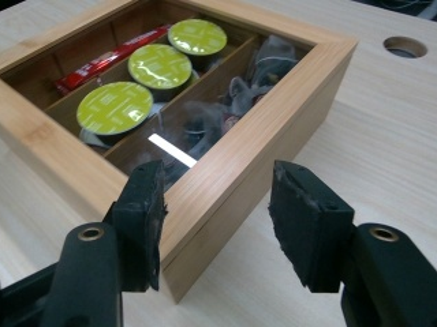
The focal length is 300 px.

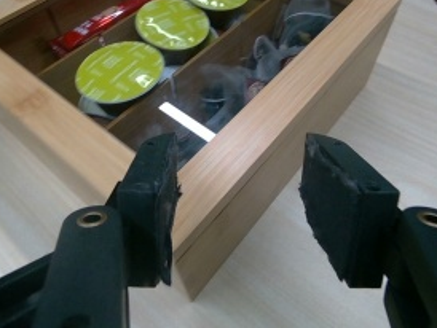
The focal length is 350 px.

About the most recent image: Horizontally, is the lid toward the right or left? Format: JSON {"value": "left"}
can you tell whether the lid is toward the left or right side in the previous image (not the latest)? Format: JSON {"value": "left"}
